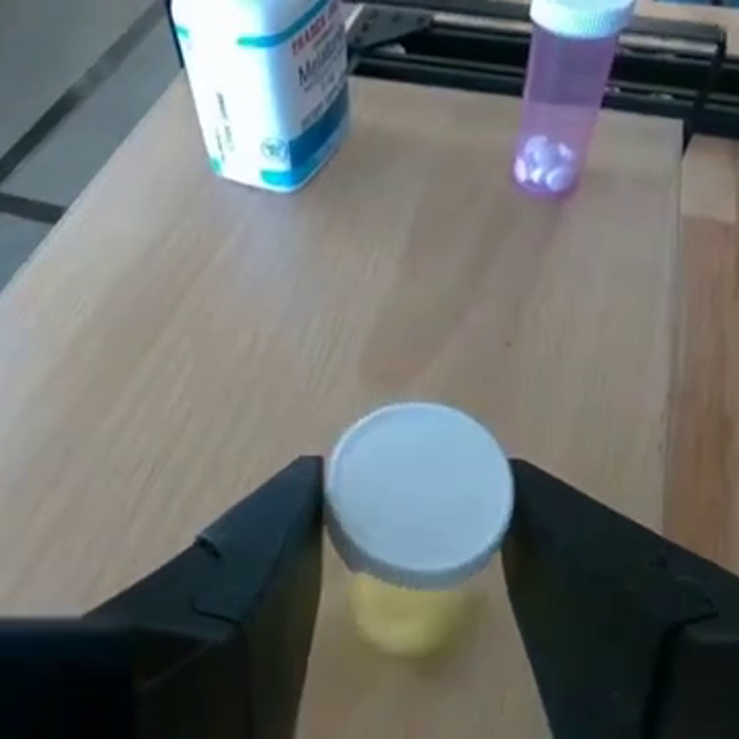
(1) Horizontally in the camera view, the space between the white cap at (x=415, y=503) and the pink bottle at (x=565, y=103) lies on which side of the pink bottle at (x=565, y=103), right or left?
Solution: Left
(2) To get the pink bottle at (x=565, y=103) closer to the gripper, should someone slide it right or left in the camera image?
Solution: Left
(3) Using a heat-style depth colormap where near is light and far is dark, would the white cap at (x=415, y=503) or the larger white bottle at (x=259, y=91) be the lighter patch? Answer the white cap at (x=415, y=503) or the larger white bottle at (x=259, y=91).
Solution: The white cap
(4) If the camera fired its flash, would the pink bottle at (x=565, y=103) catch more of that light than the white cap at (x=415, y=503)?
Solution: No
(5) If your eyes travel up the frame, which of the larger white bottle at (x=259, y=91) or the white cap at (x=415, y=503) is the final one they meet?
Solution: The larger white bottle
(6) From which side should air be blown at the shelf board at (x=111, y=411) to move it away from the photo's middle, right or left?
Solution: Right
